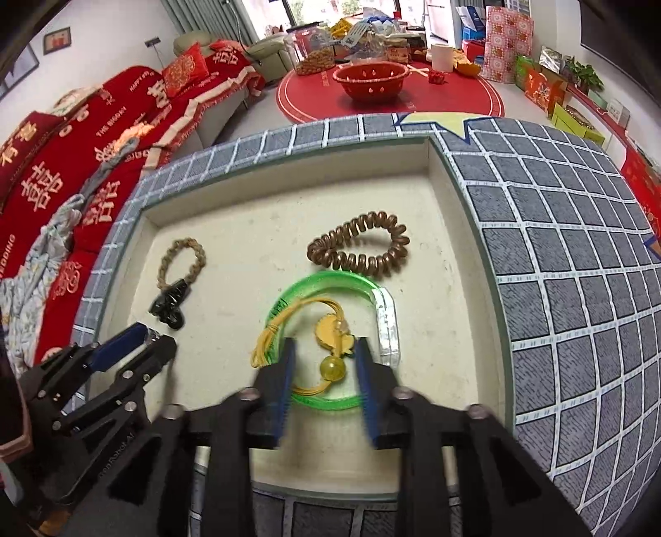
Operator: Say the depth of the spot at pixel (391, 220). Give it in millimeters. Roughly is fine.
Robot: 146 mm
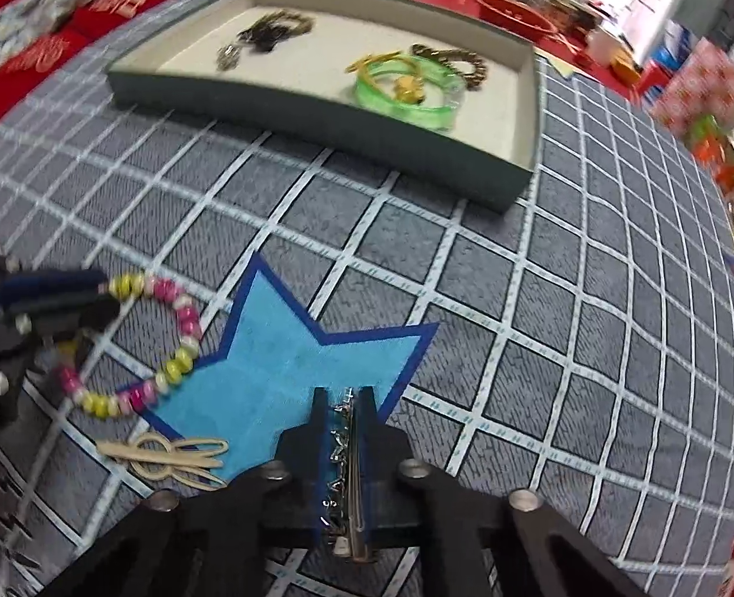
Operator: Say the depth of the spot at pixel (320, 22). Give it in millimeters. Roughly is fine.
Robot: 265 mm
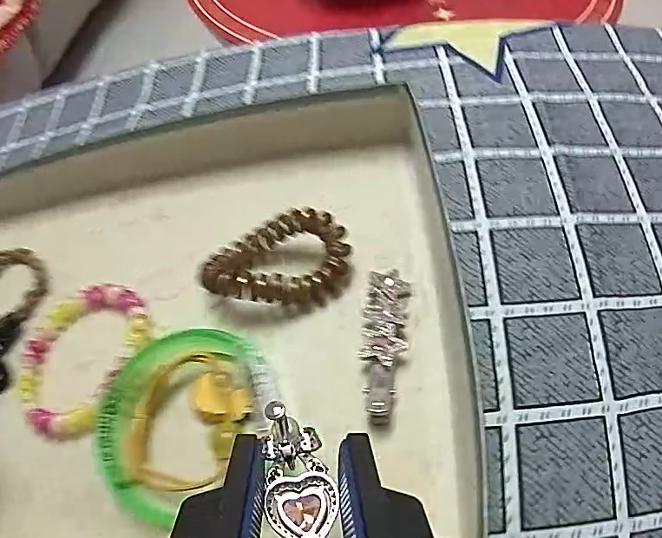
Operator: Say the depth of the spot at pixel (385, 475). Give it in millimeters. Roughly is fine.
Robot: 170 mm
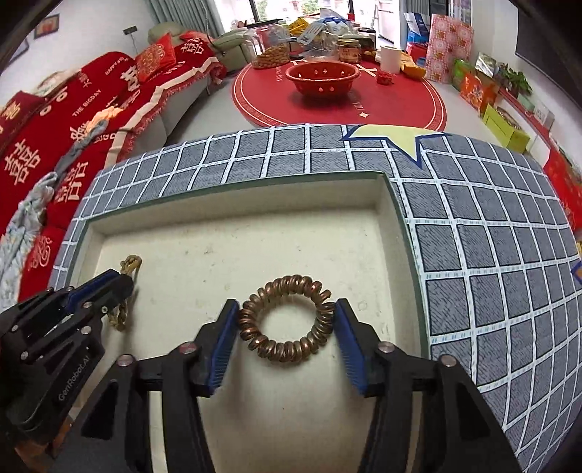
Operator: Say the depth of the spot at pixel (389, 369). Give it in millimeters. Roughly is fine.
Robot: 63 mm
